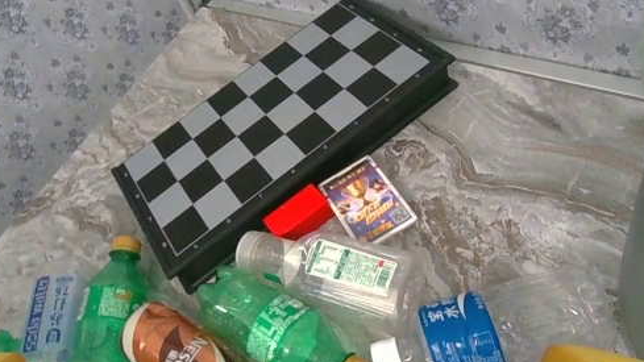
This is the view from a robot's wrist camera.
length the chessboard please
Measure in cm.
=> 35.3 centimetres.
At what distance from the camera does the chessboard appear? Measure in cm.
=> 54.0 centimetres.
